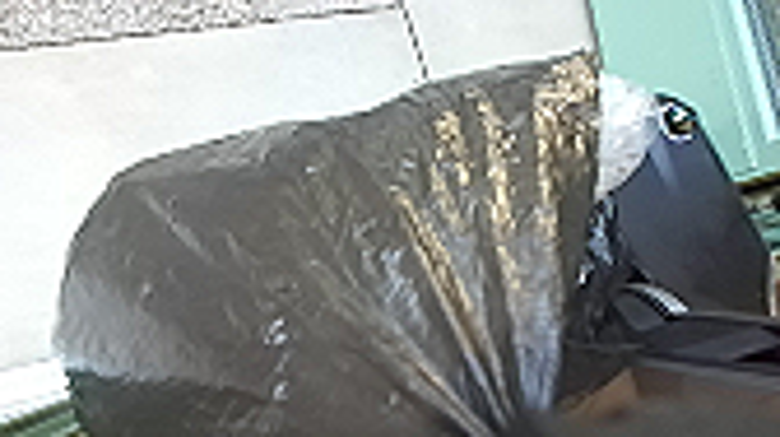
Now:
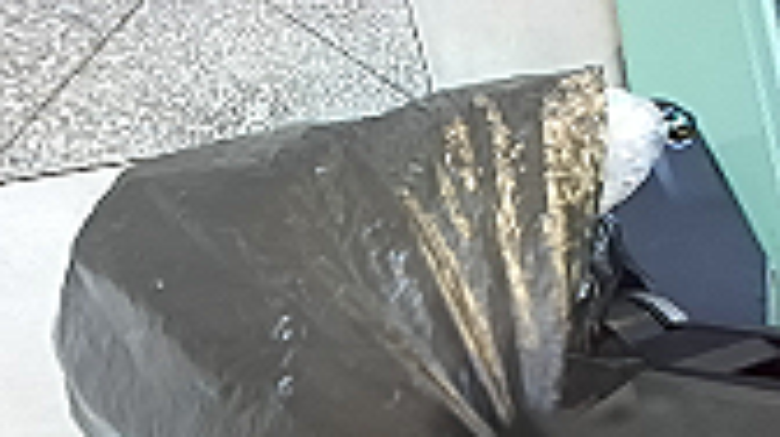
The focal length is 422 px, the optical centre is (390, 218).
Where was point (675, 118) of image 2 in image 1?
[675, 113]
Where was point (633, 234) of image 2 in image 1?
[634, 228]
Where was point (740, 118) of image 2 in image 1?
[740, 112]
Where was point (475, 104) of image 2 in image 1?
moved
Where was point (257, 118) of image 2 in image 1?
[258, 126]
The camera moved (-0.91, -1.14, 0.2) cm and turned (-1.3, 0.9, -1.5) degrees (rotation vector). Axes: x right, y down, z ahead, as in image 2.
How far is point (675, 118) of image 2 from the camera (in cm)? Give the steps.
Match in image 1: (675, 113)
Lens distortion: small
Corrected for the turn = (675, 113) rotated by (1.3, -0.9, 1.5) degrees = (670, 111)
Parallax in y = 111 − 118 = -7 px, too small to triangulate
Depth ≈ 58.6 cm
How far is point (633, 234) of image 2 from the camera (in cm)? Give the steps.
Match in image 1: (634, 228)
Lens distortion: small
Corrected for the turn = (634, 228) rotated by (1.3, -0.9, 1.5) degrees = (625, 225)
Parallax in y = 225 − 234 = -9 px, too small to triangulate
Depth ≈ 52.6 cm
